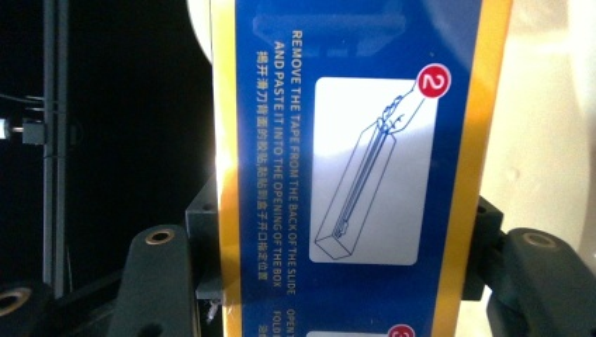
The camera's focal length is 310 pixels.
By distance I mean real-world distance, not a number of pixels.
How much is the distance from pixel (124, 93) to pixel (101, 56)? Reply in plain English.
Pixel (124, 93) and pixel (101, 56) are 8.9 centimeters apart.
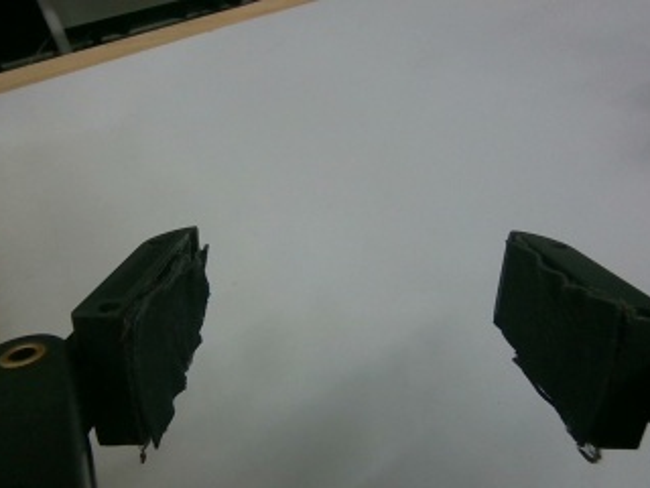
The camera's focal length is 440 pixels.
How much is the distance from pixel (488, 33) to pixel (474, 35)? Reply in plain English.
Pixel (488, 33) and pixel (474, 35) are 1.5 centimeters apart.
